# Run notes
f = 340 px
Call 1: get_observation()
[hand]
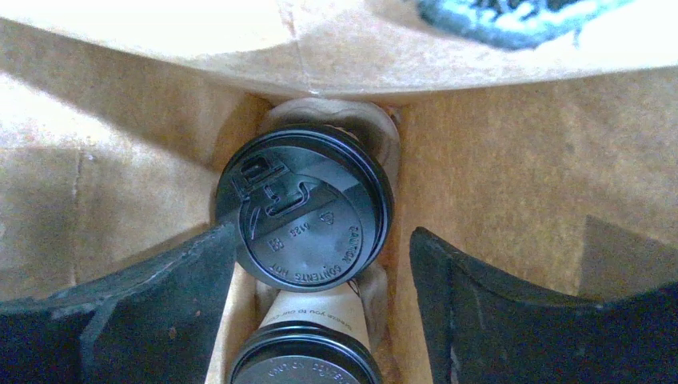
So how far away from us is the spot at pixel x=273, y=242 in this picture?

16.0 cm

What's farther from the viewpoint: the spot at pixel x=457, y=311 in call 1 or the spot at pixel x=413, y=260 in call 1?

the spot at pixel x=413, y=260 in call 1

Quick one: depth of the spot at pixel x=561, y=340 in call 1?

5.0 cm

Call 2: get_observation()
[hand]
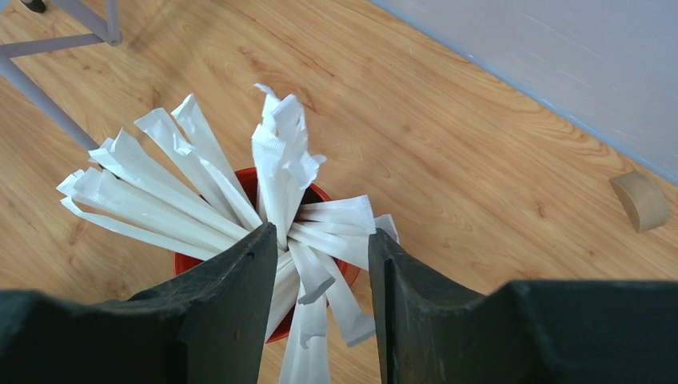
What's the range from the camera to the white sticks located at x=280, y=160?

14.3 cm

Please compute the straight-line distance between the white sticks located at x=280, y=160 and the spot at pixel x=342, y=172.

22.0 cm

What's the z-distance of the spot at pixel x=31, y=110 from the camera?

43.9 cm

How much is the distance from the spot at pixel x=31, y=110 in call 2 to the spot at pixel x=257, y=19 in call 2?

31.9 cm

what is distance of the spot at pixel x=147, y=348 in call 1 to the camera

8.1 cm

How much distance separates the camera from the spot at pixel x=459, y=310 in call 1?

8.8 cm

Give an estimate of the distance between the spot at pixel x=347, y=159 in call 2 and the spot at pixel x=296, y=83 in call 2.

10.8 cm

